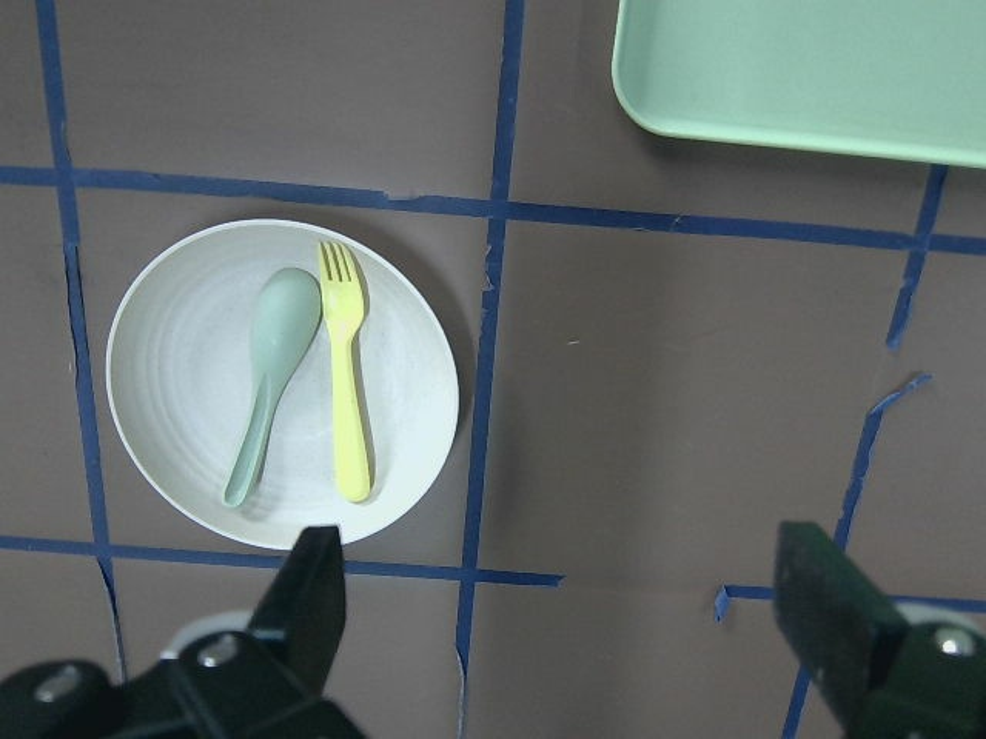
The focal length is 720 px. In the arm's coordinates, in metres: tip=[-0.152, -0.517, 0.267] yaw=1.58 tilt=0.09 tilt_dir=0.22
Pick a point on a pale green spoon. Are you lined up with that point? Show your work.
Pale green spoon: at (288, 304)
Going straight down, the gripper lands at: (526, 298)
Offset right in the image ≈ -0.133 m
Offset up in the image ≈ 0.001 m
Image right, in the arm's axes = (cos(yaw), sin(yaw)) = (cos(1.58), sin(1.58)) = (-0.009, 1.000)
Image up, in the arm's axes = (-sin(yaw), cos(yaw)) = (-1.000, -0.009)
Move = offset right · image right + offset up · image up = -0.133 · (-0.009, 1.000) + 0.001 · (-1.000, -0.009) = (0.000, -0.133) m
New position = tip + move = (-0.152, -0.517) + (0.000, -0.133) = (-0.152, -0.650) m
Distance to move = √(0.000² + (-0.133)²) = 0.133 m
Lined up (within 0.02 m)? 0.133 ≥ 0.02, so no
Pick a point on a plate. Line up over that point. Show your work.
Plate: at (179, 381)
Going straight down, the gripper lands at: (526, 298)
Offset right in the image ≈ -0.204 m
Offset up in the image ≈ -0.044 m
Image right, in the arm's axes = (cos(yaw), sin(yaw)) = (cos(1.58), sin(1.58)) = (-0.009, 1.000)
Image up, in the arm's axes = (-sin(yaw), cos(yaw)) = (-1.000, -0.009)
Move = offset right · image right + offset up · image up = -0.204 · (-0.009, 1.000) + (-0.044) · (-1.000, -0.009) = (0.046, -0.204) m
New position = tip + move = (-0.152, -0.517) + (0.046, -0.204) = (-0.106, -0.721) m
Distance to move = √(0.046² + (-0.204)²) = 0.209 m
Lined up already (within 0.02 m)? 0.209 ≥ 0.02, so no
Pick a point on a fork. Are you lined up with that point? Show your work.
Fork: at (344, 307)
Going straight down, the gripper lands at: (526, 298)
Offset right in the image ≈ -0.103 m
Offset up in the image ≈ -0.001 m
Image right, in the arm's axes = (cos(yaw), sin(yaw)) = (cos(1.58), sin(1.58)) = (-0.009, 1.000)
Image up, in the arm's axes = (-sin(yaw), cos(yaw)) = (-1.000, -0.009)
Move = offset right · image right + offset up · image up = -0.103 · (-0.009, 1.000) + (-0.001) · (-1.000, -0.009) = (0.002, -0.103) m
New position = tip + move = (-0.152, -0.517) + (0.002, -0.103) = (-0.150, -0.620) m
Distance to move = √(0.002² + (-0.103)²) = 0.103 m
Lined up (within 0.02 m)? 0.103 ≥ 0.02, so no
